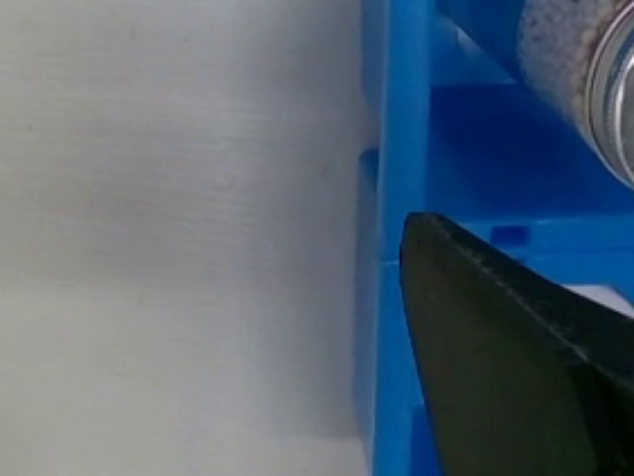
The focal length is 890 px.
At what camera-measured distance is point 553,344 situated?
3.74 inches

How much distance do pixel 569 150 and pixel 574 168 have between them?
15mm

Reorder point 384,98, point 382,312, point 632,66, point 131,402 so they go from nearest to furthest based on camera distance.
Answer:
point 632,66 → point 384,98 → point 382,312 → point 131,402

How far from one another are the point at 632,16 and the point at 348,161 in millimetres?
177

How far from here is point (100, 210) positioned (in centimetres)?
36.5

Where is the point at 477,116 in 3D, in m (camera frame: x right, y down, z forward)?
(0.058, -0.045, 0.334)

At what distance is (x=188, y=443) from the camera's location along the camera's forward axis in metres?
0.427

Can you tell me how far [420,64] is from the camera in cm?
23.4

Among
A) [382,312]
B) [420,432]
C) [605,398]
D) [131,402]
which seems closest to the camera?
[605,398]

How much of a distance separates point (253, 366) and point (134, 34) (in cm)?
16.2

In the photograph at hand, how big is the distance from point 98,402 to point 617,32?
29.4 centimetres

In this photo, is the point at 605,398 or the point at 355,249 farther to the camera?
the point at 355,249

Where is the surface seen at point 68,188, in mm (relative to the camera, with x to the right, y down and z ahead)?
(-103, -20, 358)

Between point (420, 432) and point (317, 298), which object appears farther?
point (317, 298)

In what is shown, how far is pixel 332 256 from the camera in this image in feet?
1.273

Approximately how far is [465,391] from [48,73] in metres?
0.259

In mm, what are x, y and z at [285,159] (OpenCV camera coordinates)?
(-13, -32, 363)

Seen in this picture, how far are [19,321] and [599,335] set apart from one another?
33.1 centimetres

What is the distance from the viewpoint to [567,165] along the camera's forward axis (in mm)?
296

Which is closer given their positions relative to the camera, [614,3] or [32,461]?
[614,3]

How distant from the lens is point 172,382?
0.410 metres

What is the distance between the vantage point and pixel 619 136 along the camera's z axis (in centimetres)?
20.4

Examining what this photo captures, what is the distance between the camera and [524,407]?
4.04 inches
